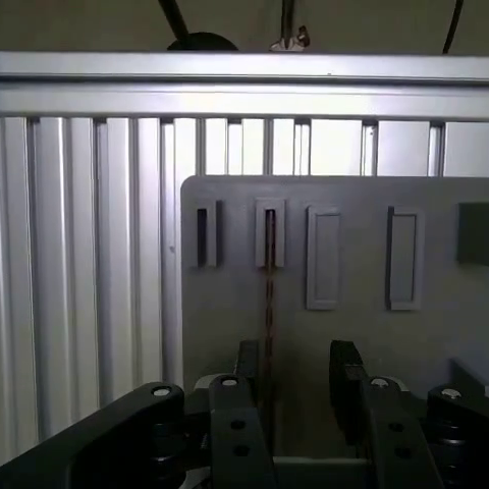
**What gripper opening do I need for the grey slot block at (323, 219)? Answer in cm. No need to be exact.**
That'd be about 2 cm.

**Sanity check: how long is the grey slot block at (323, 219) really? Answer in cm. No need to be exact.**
Approximately 6 cm.

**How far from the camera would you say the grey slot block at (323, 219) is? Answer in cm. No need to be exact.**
The camera is 22 cm from the grey slot block at (323, 219).

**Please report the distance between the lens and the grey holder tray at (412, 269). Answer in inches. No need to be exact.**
The grey holder tray at (412, 269) sits about 9 in away.

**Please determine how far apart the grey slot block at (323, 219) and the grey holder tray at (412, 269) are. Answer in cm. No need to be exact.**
Roughly 6 cm in a straight line.

